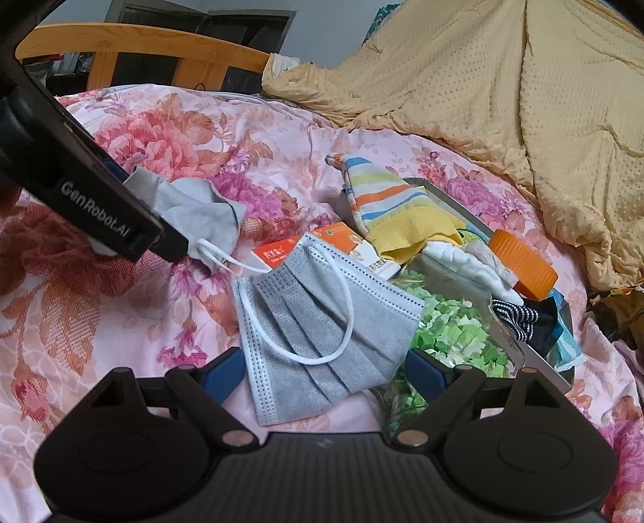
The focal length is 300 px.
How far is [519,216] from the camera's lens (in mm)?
488

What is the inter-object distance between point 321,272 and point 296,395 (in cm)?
6.8

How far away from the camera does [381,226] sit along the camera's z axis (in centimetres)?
28.2

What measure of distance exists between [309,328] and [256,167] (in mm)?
265

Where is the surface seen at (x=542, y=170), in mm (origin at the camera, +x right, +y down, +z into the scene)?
(468, -233, 487)

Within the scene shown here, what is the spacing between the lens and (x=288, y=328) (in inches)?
5.89

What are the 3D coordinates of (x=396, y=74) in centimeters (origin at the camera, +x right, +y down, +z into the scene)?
(21.8, -63.1, 74.7)

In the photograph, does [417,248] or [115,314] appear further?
[417,248]

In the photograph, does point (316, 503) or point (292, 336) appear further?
point (292, 336)

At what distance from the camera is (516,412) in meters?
0.057

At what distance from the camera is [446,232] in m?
0.258

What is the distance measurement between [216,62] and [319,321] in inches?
24.67

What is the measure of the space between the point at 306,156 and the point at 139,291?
363mm

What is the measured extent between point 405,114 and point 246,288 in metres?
0.648

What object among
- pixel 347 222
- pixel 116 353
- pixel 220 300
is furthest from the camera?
pixel 347 222

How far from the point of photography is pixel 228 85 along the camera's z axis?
549mm

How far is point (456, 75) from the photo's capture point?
606 mm

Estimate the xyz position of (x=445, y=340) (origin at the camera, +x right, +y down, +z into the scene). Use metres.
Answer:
(0.086, 0.044, 0.199)

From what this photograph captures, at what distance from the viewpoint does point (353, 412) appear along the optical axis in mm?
162

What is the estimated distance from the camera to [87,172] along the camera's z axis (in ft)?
0.218

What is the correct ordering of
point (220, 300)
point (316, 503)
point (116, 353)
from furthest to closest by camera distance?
point (220, 300) > point (116, 353) > point (316, 503)

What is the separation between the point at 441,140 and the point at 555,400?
661mm
